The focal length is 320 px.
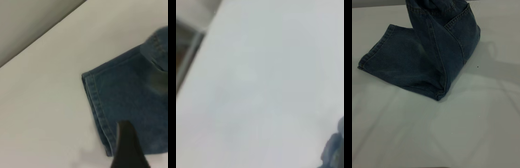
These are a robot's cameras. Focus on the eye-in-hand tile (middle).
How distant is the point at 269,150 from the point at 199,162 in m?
0.194

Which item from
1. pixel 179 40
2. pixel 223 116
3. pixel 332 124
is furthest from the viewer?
pixel 179 40

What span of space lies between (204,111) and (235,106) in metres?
0.112

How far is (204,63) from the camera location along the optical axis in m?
0.752

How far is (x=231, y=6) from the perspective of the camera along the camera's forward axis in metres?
0.751

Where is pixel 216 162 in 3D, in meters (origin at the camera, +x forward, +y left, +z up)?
(0.579, 0.078, -0.141)

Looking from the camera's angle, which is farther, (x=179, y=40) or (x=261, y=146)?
(x=179, y=40)

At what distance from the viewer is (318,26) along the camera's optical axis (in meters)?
0.509

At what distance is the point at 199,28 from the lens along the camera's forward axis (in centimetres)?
94.6

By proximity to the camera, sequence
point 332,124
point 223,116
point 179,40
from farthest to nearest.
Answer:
point 179,40
point 223,116
point 332,124

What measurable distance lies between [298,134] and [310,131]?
0.020 m

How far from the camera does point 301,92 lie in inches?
19.00

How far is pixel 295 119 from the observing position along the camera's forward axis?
47.5cm

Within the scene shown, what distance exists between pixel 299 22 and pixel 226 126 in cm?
23.3

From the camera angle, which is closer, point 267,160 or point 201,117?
point 267,160

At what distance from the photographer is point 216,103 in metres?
0.648

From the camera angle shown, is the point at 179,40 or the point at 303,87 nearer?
the point at 303,87

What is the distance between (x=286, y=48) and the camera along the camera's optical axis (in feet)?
1.791

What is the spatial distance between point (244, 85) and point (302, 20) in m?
0.160

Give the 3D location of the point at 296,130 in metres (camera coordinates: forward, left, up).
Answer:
(0.465, -0.053, -0.067)

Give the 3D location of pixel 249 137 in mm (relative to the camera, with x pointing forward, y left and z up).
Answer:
(536, 19, -90)

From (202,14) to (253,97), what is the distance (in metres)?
0.438

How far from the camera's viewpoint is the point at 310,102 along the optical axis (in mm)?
464
